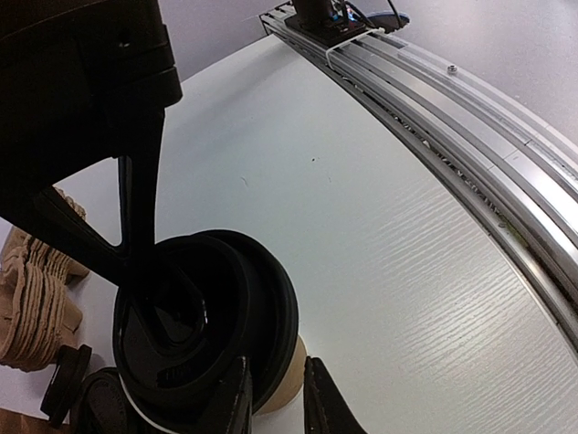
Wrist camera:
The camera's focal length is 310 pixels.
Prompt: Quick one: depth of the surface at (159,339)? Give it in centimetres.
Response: 10.4 cm.

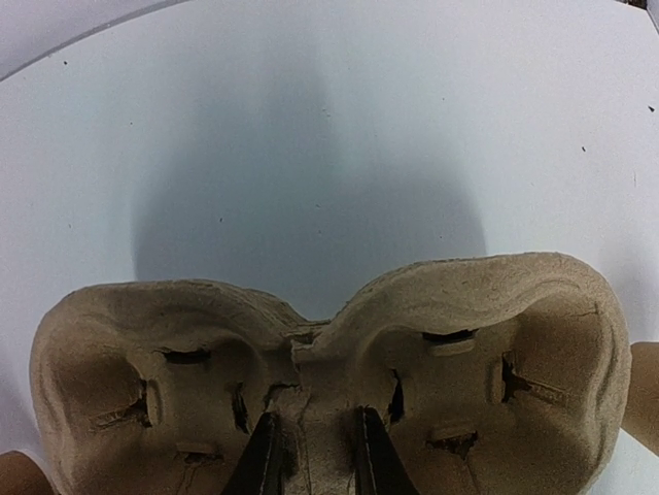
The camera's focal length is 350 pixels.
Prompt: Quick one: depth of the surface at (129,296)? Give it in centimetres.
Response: 9.6 cm.

